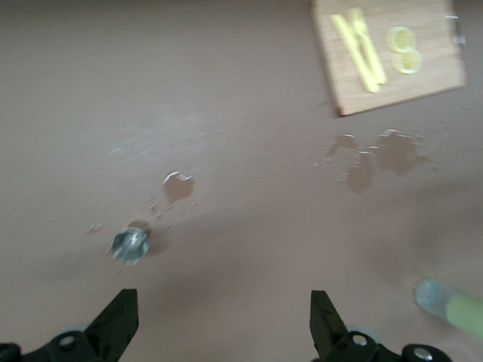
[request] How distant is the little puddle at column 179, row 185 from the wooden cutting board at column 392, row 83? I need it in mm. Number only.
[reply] 488
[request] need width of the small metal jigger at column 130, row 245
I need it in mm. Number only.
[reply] 60
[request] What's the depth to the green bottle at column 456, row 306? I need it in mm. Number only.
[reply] 576
